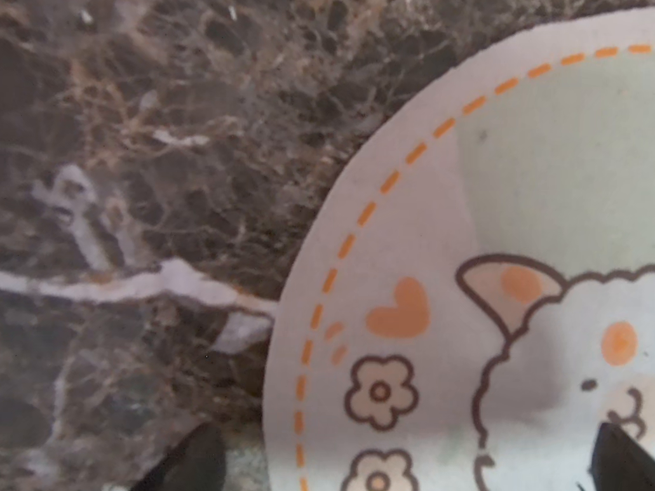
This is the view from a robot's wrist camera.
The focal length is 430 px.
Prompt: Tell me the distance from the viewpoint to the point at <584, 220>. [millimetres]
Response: 88 mm

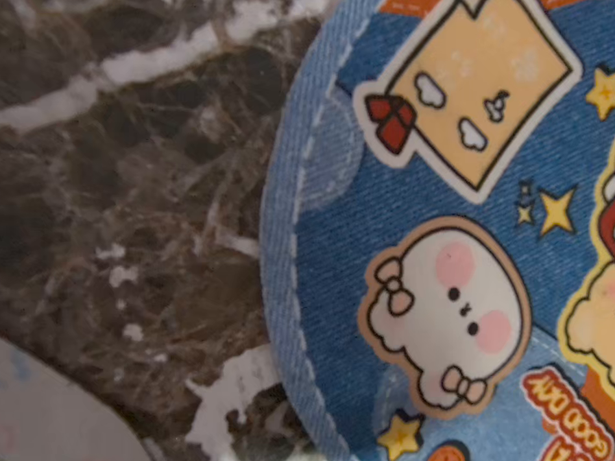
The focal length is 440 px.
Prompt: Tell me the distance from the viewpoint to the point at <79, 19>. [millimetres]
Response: 100 mm

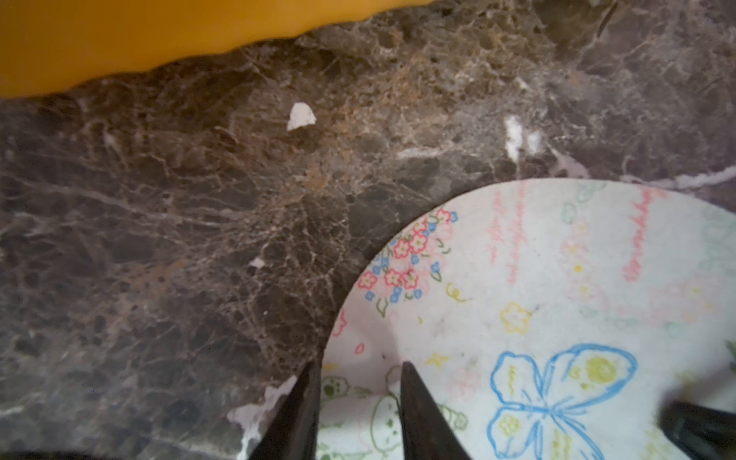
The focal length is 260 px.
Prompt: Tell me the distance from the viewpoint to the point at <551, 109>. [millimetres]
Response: 100 mm

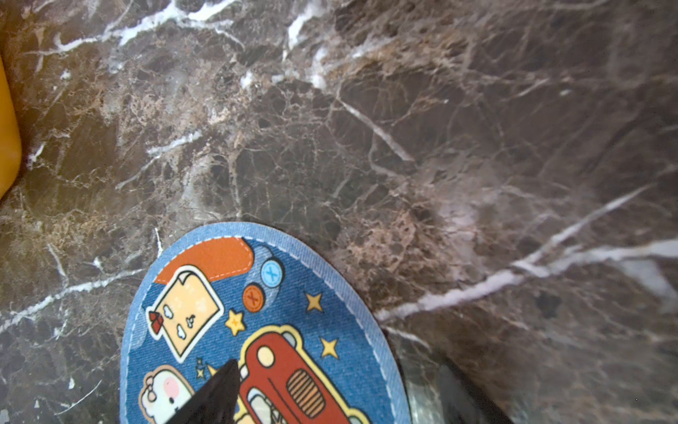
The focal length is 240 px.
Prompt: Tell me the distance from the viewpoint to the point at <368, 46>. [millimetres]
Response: 112 mm

